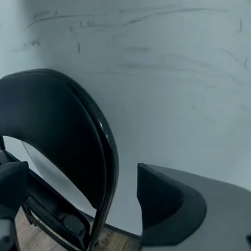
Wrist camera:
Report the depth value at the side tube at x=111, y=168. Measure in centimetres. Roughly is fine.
14
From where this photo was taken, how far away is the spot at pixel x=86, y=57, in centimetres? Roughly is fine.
12
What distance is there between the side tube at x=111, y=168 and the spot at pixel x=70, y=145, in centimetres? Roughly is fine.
7
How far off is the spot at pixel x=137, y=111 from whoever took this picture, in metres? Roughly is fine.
0.15
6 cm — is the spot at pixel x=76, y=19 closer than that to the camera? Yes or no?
No.
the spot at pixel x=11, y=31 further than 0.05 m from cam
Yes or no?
Yes.
